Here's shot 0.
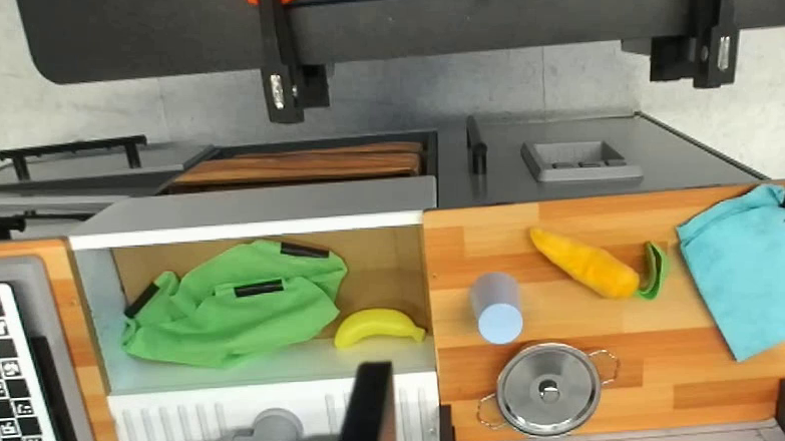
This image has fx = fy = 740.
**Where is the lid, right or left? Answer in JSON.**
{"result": "right"}

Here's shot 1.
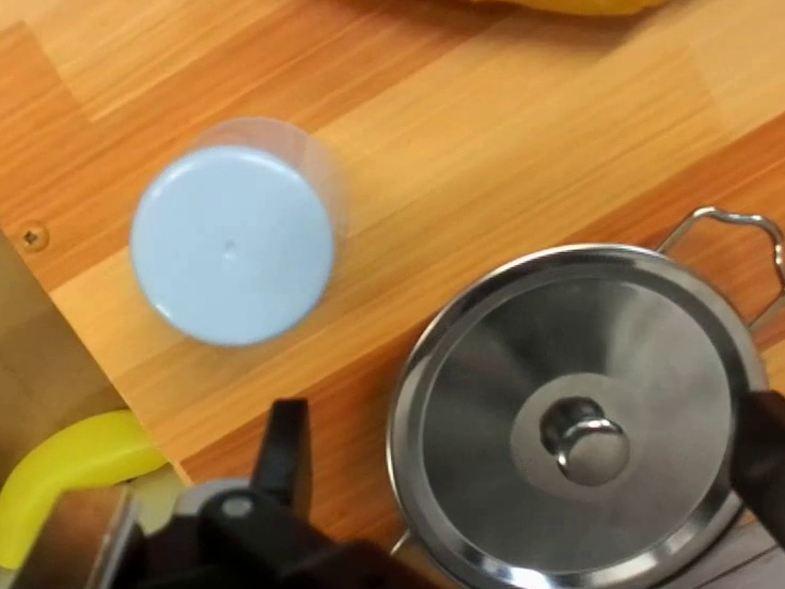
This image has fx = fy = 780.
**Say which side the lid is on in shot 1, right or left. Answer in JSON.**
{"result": "left"}

